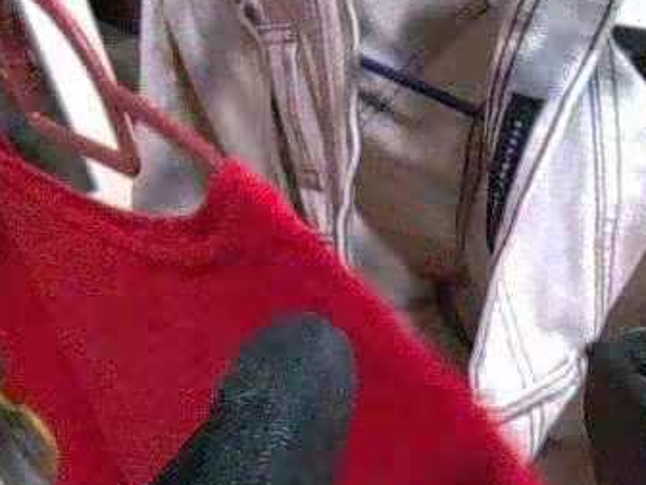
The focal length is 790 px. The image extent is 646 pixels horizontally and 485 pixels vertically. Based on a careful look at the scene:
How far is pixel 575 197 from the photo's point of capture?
30.7cm

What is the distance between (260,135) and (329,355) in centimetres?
31.0

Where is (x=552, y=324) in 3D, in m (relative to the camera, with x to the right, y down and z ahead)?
(0.096, 0.035, 0.320)

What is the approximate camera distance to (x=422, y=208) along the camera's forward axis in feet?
1.23

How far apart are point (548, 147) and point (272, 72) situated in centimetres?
13.4

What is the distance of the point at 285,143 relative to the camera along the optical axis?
0.37m

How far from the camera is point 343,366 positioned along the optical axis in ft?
0.30

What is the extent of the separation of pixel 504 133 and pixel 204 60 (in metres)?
0.17

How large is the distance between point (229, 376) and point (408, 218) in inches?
11.97

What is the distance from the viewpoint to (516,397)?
0.32 meters

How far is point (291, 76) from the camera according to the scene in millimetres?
352

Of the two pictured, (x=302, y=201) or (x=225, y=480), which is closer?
(x=225, y=480)

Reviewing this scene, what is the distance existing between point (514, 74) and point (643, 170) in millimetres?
65

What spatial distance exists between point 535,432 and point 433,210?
113mm

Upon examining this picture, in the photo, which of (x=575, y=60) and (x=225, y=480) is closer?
(x=225, y=480)

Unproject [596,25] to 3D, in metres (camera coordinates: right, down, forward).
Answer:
(0.100, -0.079, 0.283)

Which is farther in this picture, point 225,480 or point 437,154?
point 437,154

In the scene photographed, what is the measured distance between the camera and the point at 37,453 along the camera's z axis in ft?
3.36

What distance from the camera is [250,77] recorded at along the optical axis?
0.39 m

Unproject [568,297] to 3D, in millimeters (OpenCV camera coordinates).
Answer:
(102, 23, 317)

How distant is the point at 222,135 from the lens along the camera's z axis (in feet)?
1.35
